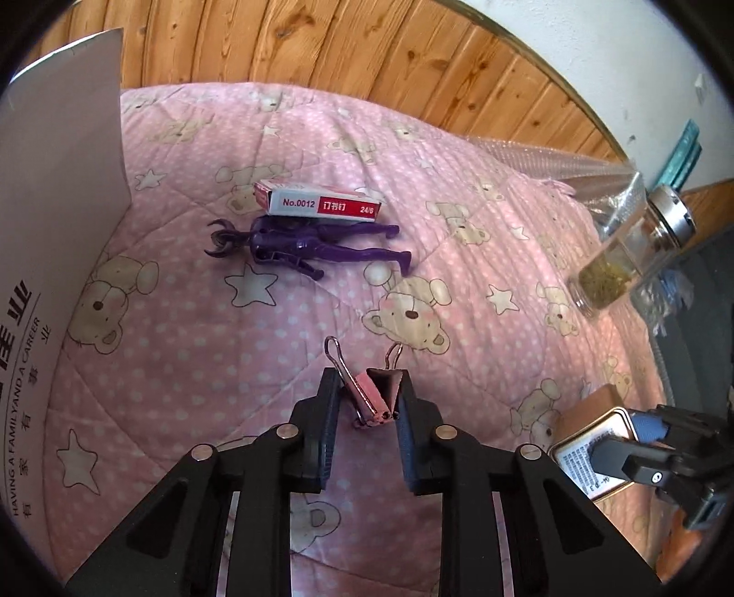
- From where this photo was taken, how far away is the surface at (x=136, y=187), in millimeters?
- 141 mm.
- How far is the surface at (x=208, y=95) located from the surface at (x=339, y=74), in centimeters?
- 18.6 cm.
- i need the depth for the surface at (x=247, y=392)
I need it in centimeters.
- 10.9 cm.
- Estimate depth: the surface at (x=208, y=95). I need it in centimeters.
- 24.1 cm.
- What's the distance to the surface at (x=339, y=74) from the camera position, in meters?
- 0.308 m.
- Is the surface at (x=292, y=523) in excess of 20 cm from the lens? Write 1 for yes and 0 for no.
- 0
